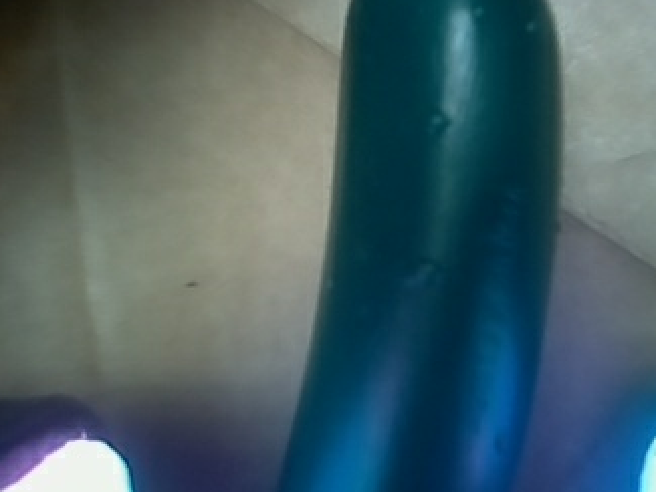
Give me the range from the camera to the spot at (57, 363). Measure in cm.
9.7
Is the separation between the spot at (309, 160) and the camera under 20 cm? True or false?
true
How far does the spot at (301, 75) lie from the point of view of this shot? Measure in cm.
8.9
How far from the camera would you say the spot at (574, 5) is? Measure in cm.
7.9
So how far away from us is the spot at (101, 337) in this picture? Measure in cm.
9.7
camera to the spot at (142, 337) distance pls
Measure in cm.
9.5
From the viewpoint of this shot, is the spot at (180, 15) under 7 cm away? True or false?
false
